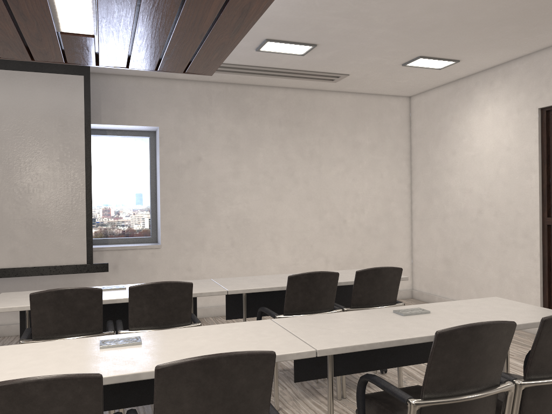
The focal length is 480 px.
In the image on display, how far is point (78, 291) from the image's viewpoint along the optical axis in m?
2.68

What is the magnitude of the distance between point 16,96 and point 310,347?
414cm

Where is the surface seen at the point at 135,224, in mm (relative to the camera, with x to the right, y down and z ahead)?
(-1788, 220, 6062)

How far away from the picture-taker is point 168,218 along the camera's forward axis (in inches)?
228

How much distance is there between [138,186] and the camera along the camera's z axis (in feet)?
20.0

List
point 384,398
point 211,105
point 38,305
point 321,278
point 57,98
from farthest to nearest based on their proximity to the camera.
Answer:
point 211,105 → point 57,98 → point 321,278 → point 38,305 → point 384,398

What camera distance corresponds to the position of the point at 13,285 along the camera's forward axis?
522 centimetres

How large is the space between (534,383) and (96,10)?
2.83 metres

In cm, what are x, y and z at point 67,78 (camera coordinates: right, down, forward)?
(-211, -129, 482)

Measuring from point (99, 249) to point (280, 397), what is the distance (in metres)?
3.05

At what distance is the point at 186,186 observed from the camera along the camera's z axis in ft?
19.2

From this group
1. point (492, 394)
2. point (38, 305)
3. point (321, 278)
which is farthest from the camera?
point (321, 278)

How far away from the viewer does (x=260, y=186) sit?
6.19m

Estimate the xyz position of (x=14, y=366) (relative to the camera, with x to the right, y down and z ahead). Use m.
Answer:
(-0.99, 0.60, 1.82)

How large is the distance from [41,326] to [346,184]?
4661 mm

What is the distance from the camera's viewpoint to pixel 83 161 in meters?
4.87

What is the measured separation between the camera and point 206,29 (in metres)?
2.94

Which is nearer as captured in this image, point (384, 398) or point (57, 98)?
point (384, 398)

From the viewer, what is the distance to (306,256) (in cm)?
641

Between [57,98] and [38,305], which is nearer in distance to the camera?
[38,305]

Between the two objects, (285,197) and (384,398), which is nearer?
(384,398)

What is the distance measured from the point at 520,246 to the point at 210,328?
4.09 metres

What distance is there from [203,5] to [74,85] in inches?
111
